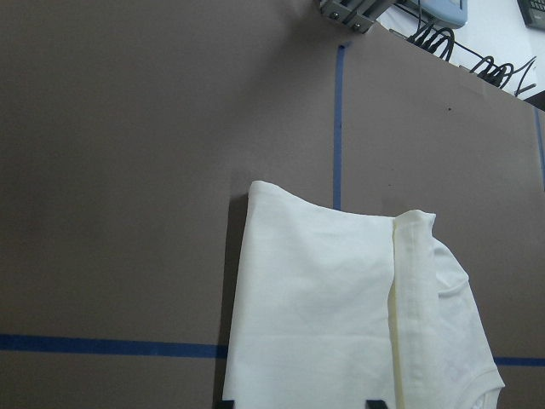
### What's the depth to point <342, 57> (cm)?
46.2 centimetres

### So how far away from us is point <445, 117> in this picture (cm)?
53.0 centimetres

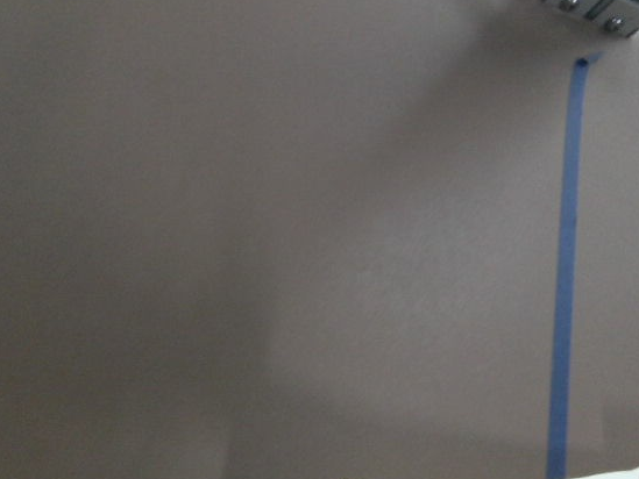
### What's the depth to point <623, 137> (cm)?
31.7 centimetres

### So how far away from us is point <637, 255> in this picture (cm)?
29.2 centimetres

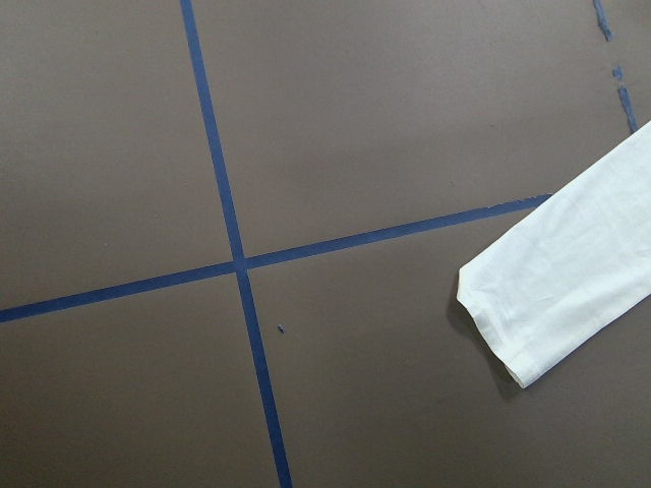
### What's the depth to point <524, 390> (cm)?
41.8 centimetres

### So how far away from us is point <210, 193> in this picture (cm)?
40.9 centimetres

